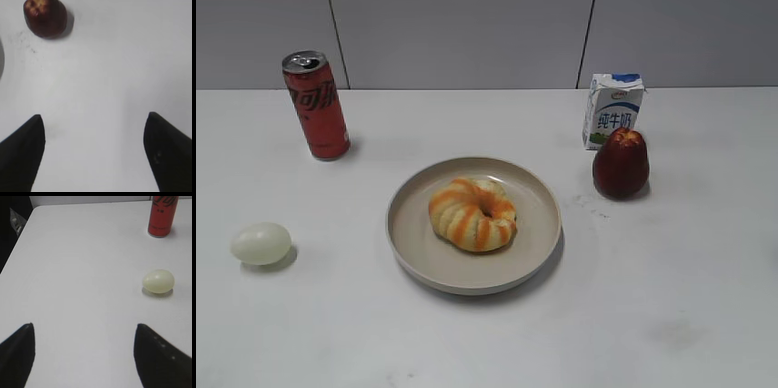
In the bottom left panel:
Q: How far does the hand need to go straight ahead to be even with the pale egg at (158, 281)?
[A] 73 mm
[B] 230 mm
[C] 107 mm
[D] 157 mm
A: B
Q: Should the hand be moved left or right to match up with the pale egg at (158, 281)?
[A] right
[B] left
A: A
